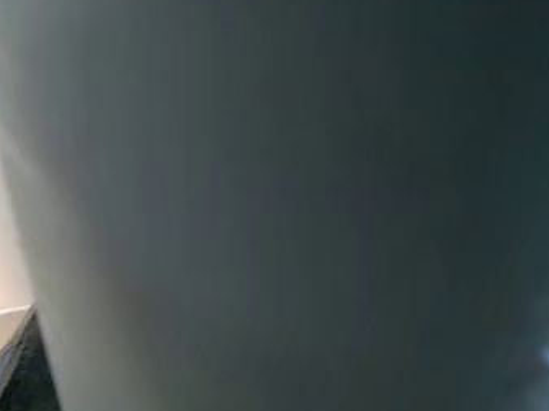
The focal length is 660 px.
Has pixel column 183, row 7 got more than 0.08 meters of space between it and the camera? nope
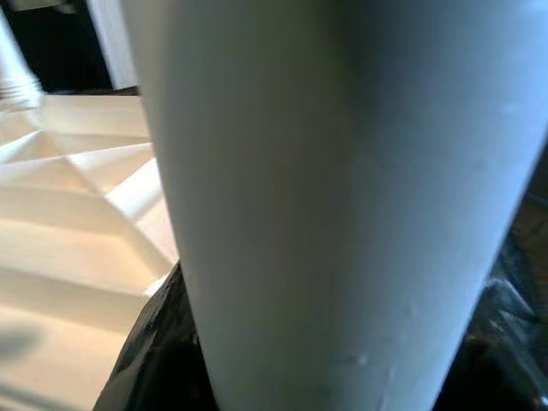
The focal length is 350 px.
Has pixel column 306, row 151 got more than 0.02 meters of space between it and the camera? yep
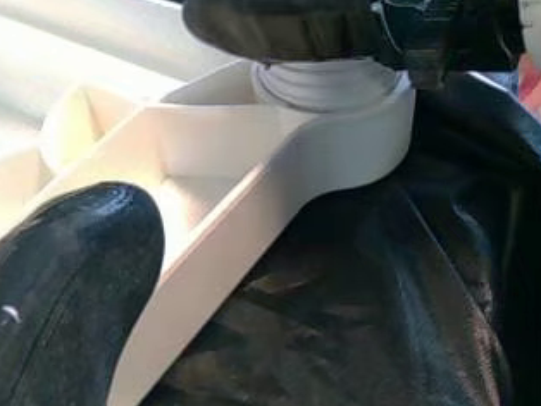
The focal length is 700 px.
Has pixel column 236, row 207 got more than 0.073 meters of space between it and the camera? yep
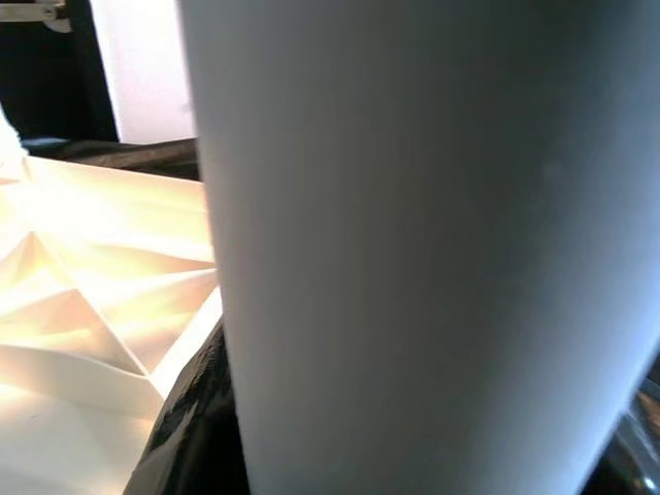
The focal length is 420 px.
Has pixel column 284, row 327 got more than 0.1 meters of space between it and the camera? nope
